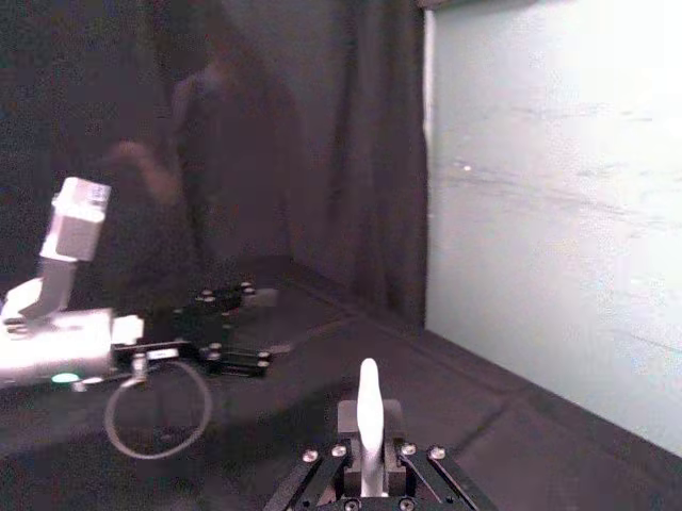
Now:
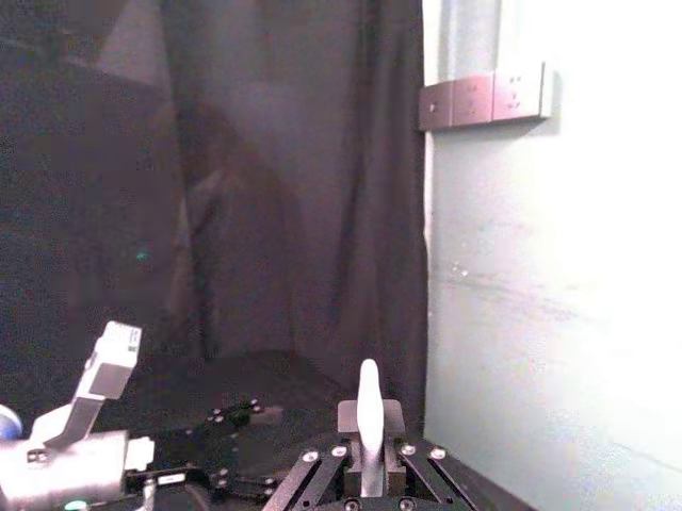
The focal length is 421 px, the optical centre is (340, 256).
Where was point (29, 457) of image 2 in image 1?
[7, 327]
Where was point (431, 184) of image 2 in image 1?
[432, 73]
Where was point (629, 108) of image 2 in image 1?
out of view
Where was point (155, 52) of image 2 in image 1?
out of view
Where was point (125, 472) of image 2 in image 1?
[112, 346]
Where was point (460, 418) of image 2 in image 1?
[461, 318]
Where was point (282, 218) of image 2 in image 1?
[272, 114]
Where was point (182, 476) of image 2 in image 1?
[174, 351]
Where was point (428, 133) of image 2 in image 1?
[429, 11]
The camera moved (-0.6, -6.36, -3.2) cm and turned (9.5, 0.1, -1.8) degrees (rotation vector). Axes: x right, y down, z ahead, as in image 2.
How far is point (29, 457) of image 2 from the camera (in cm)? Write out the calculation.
Match in image 1: (7, 327)
Lens distortion: small
Corrected for the turn = (7, 327) rotated by (-9.5, -0.1, 1.8) degrees = (-11, 390)
Shift in y = 390 - 457 = -67 px
Pixels from centre = 390 - 256 = 134 px
Depth = (focal length · move down - pixels from centre · move ahead) / shift = (421 · (-6.36) - 134 · (-3.2)) / (-67) = (-2677.56 - (-428.8)) / (-67) = -2248.76 / (-67) = 33.6 cm
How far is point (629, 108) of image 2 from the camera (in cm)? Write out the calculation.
Match in image 1: out of view, so can't triangulate
Estimated depth ≈ 62.2 cm
